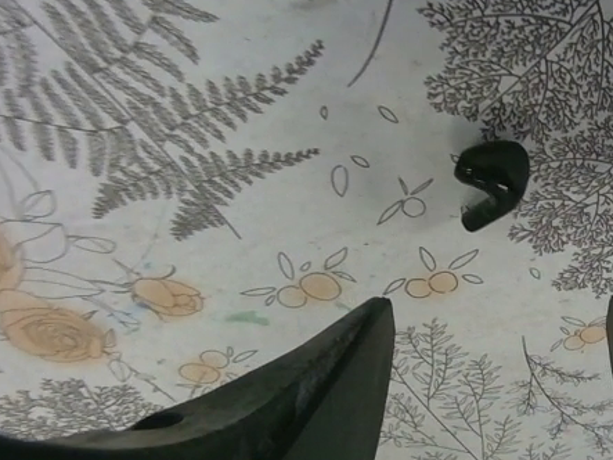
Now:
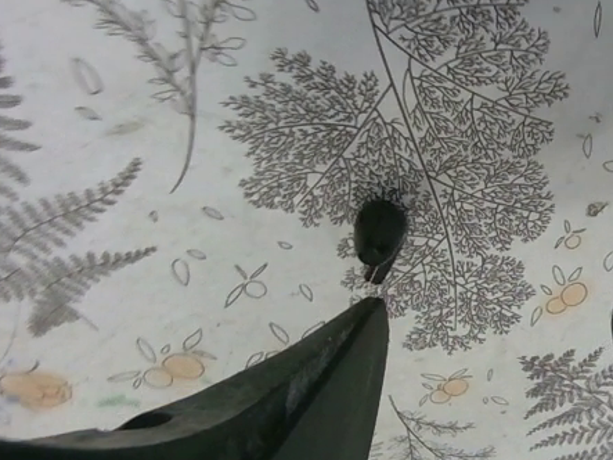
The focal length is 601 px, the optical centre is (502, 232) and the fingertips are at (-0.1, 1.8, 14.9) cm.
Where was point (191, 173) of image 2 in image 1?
[375, 64]
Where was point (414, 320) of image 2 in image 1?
[571, 257]
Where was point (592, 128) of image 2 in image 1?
out of view
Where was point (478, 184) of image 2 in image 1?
out of view
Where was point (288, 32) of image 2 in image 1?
out of view
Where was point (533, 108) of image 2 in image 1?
out of view
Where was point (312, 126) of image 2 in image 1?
[521, 18]
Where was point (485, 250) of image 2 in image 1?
out of view
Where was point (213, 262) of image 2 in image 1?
[376, 172]
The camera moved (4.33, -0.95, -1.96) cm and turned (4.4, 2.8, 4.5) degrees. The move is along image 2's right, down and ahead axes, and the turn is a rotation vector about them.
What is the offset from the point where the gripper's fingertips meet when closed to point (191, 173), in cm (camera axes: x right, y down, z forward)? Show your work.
Match in image 1: (375, 64)
Lens distortion: small
With the camera's turn undone = (375, 64) rotated by (-4.4, -2.8, -4.5) degrees = (336, 123)
Shift in x = 336 - 191 = 145 px
Pixels from centre = 336 - 502 = -166 px
Depth = (focal length · move right - pixels from centre · move ahead) / shift = (601 · 4.33 - (-166) · (-1.96)) / 145 = (2602.33 - 325.36) / 145 = 2276.97 / 145 = 15.7 cm
Right of the camera = (x - centre x) · depth / focal length = (191 - 502) · 15.7 / 601 = -8.1 cm
Down from the camera = (y - centre y) · depth / focal length = (173 - 232) · 15.7 / 601 = -1.5 cm
From the fingertips = (right, down, depth) - fingertips = (-8.1, -1.5, 15.7) - (-0.1, 1.8, 14.9) = (-8.0, -3.3, 0.8) cm
Would closing now pinch that exact spot? no
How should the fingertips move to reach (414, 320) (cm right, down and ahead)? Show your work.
Match in image 1: (571, 257)
Lens distortion: small
With the camera's turn undone = (571, 257) rotated by (-4.4, -2.8, -4.5) degrees = (545, 299)
Shift in x = 545 - 414 = 131 px
Pixels from centre = 545 - 502 = 43 px
Depth = (focal length · move right - pixels from centre · move ahead) / shift = (601 · 4.33 - 43 · (-1.96)) / 131 = (2602.33 - (-84.28)) / 131 = 2686.61 / 131 = 20.5 cm
Right of the camera = (x - centre x) · depth / focal length = (414 - 502) · 20.5 / 601 = -3.0 cm
Down from the camera = (y - centre y) · depth / focal length = (320 - 232) · 20.5 / 601 = 3.0 cm
From the fingertips = (right, down, depth) - fingertips = (-3.0, 3.0, 20.5) - (-0.1, 1.8, 14.9) = (-2.9, 1.2, 5.6) cm
Would closing now pinch that exact spot? no
